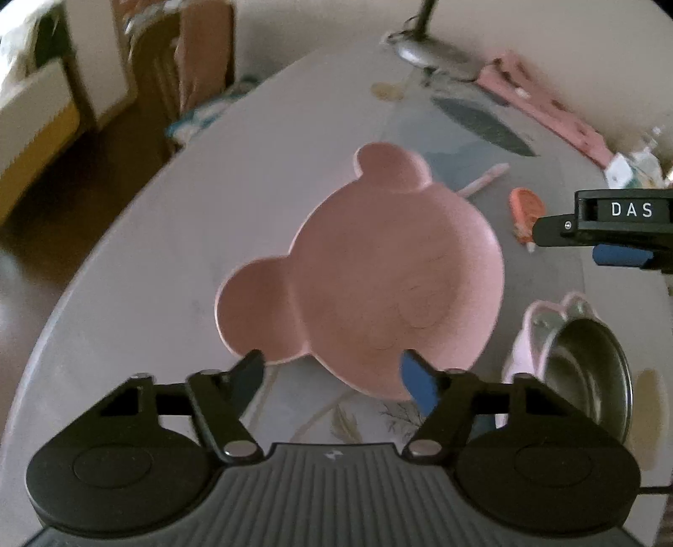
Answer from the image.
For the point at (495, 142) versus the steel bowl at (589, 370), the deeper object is the point at (495, 142).
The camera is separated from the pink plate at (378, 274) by 241 millimeters.
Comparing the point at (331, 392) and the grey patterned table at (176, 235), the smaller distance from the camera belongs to the point at (331, 392).
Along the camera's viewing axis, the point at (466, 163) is 348 millimeters out.
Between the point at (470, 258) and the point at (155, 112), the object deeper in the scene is the point at (155, 112).
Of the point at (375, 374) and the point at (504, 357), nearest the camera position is the point at (375, 374).
